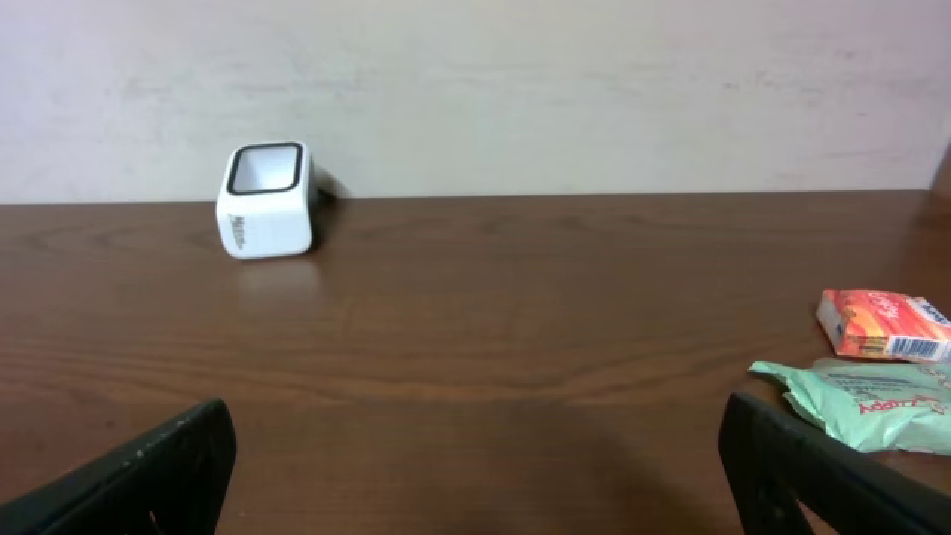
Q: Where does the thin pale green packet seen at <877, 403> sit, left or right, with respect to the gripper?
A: right
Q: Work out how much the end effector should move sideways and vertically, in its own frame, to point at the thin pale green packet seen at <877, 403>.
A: right by 249 millimeters, then down by 128 millimeters
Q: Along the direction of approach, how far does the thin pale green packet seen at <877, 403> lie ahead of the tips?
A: 162 millimeters
